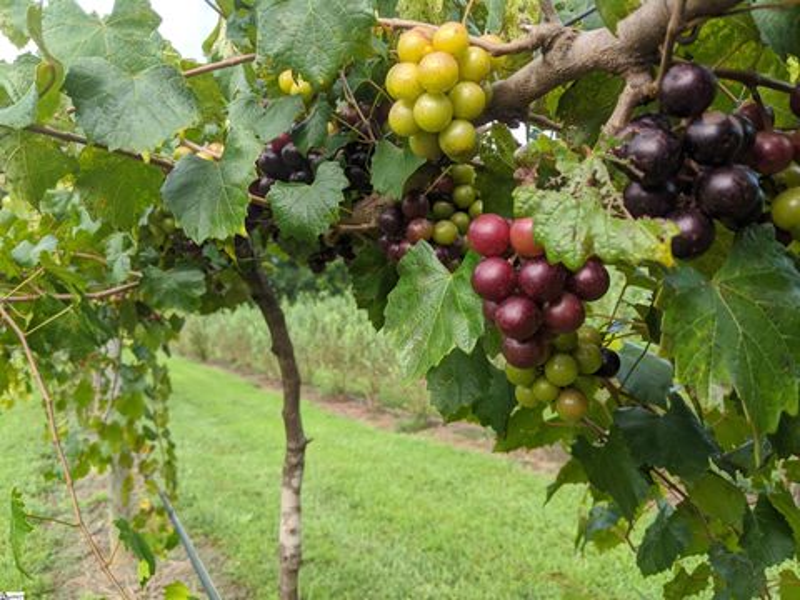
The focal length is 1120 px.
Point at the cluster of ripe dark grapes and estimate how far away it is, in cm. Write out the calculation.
Pixel: (540, 314)
Edge pixels: (492, 214), (584, 414)
Apparent span = sqrt((584 - 492)^2 + (414 - 214)^2) = 220 px
True span: about 10.6 cm
Depth = focal length * true span / apparent span = 1120 * 10.6 / 220 = 54.0 cm
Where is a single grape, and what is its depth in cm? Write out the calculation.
Pixel: (687, 90)
Edge pixels: (662, 107), (712, 74)
Apparent span = sqrt((712 - 662)^2 + (107 - 74)^2) = 60 px
True span: about 2.7 cm
Depth = focal length * true span / apparent span = 1120 * 2.7 / 60 = 50.4 cm
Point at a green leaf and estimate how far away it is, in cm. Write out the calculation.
Pixel: (590, 220)
Edge pixels: (515, 190), (672, 257)
Apparent span = sqrt((672 - 515)^2 + (257 - 190)^2) = 171 px
True span: about 7.6 cm
Depth = focal length * true span / apparent span = 1120 * 7.6 / 171 = 49.8 cm
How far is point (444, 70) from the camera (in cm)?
59.2
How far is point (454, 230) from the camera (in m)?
0.710
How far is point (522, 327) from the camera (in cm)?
53.5
